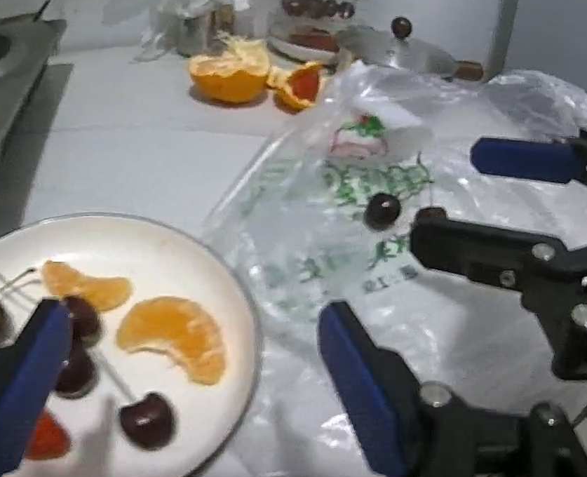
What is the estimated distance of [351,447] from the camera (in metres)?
0.201

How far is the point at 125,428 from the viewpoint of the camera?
16.6 centimetres

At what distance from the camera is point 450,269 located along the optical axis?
0.138 metres

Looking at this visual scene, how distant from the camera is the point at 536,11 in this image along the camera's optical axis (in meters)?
0.579

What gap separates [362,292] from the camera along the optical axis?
28.5cm

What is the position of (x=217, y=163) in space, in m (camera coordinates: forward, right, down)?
(0.376, -0.068, -0.067)

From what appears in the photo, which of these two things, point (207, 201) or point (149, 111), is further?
point (149, 111)

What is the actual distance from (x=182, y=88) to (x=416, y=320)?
388 millimetres

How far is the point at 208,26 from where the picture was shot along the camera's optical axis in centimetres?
53.6

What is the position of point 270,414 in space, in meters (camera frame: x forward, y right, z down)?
(0.209, -0.008, 0.090)

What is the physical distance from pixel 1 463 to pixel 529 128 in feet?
1.288

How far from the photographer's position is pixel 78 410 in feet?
0.594

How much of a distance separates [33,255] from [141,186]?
0.123 meters

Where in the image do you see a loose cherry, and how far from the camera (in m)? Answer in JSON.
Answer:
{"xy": [381, 210], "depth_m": 0.327}

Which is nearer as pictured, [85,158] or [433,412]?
[433,412]

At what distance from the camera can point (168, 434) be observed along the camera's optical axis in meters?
0.173

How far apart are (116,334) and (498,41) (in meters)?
1.072

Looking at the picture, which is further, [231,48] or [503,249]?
[231,48]

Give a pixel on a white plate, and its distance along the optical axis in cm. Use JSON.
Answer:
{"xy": [165, 475], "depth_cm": 16.1}

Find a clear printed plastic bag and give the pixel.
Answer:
[341,230]
